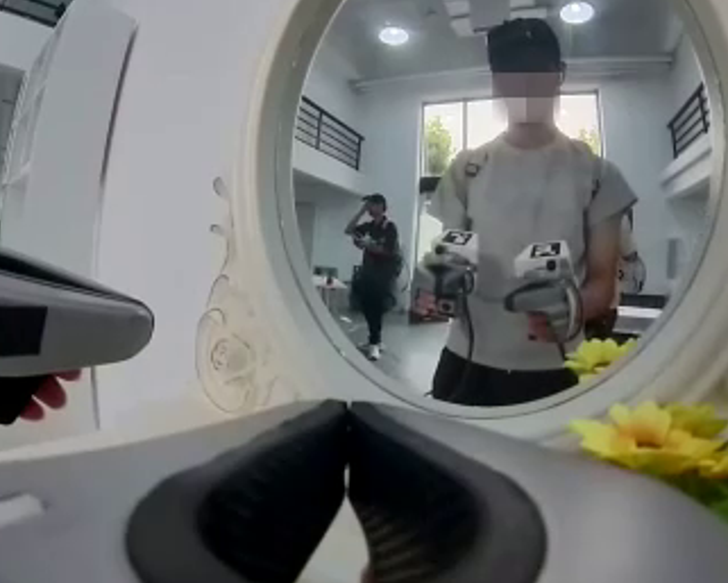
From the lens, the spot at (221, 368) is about 41.4 centimetres away.
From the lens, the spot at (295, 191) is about 39.4 centimetres away.
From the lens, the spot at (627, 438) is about 16.4 centimetres away.
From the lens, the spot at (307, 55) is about 37.2 centimetres away.
